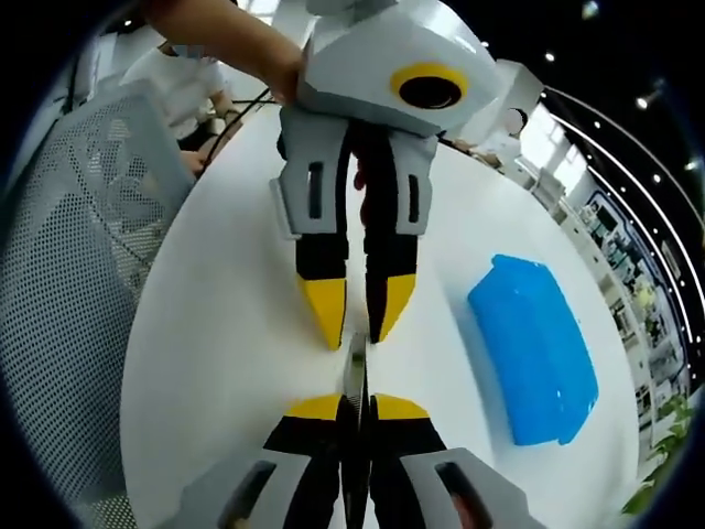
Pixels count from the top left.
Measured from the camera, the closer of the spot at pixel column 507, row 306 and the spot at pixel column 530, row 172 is the spot at pixel column 507, row 306.
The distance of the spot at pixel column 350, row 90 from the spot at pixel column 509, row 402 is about 232 mm.
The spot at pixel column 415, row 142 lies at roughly 113 mm from the camera.
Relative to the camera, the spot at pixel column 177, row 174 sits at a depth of 177 mm.
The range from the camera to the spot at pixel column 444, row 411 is 135 mm.
